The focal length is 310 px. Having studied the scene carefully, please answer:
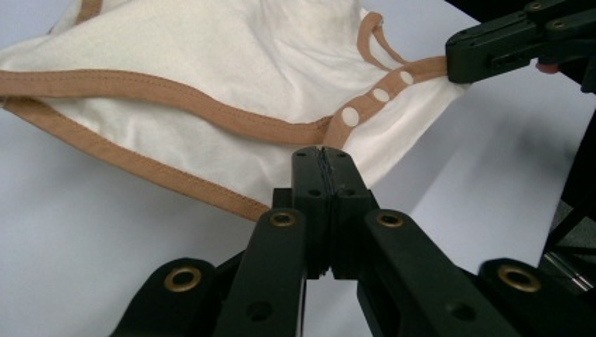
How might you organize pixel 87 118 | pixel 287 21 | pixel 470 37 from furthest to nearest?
pixel 287 21
pixel 470 37
pixel 87 118

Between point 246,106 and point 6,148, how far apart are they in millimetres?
117

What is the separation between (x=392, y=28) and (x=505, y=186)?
7.23 inches

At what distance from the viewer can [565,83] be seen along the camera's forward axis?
1.117 ft

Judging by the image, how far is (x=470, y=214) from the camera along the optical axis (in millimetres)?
197

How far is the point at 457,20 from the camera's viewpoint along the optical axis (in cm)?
35.9

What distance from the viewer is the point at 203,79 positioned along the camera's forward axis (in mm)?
134

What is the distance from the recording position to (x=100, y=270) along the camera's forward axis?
0.419ft

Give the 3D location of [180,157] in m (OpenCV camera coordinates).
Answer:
(-0.043, -0.004, 0.113)

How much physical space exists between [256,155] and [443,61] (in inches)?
4.88

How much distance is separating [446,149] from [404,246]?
187 millimetres

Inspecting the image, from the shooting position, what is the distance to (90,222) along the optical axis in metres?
0.14

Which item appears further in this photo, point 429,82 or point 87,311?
point 429,82

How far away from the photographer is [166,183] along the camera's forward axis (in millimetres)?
102

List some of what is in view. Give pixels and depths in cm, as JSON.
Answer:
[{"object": "cream baby bodysuit", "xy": [232, 77], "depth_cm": 14.3}]

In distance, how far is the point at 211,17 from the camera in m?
0.15

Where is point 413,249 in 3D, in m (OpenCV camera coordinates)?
(0.024, 0.017, 0.064)

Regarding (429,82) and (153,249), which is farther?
(429,82)
